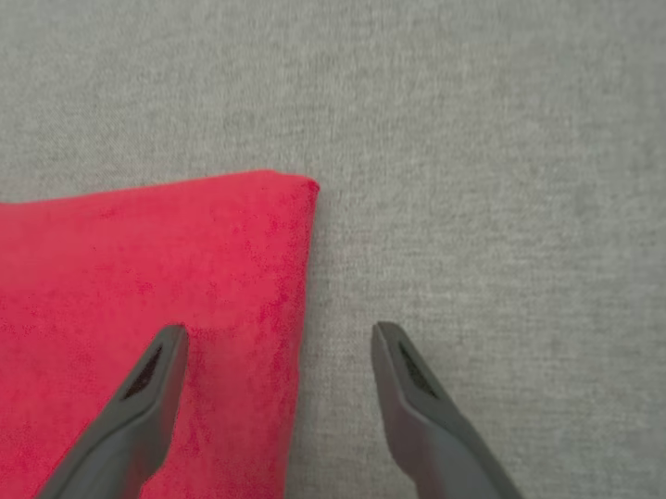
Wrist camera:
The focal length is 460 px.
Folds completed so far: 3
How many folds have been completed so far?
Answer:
So far, 3 folds have been completed.
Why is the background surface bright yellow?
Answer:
The background surface isn't yellow; it is grey.
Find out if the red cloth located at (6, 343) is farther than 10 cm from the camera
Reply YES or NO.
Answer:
YES
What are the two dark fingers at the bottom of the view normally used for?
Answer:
They are normally used for gripping and picking up objects.
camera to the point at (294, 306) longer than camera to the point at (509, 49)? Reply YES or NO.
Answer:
NO
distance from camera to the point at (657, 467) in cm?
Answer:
About 10.3 cm from the camera.
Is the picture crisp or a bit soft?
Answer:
A bit soft
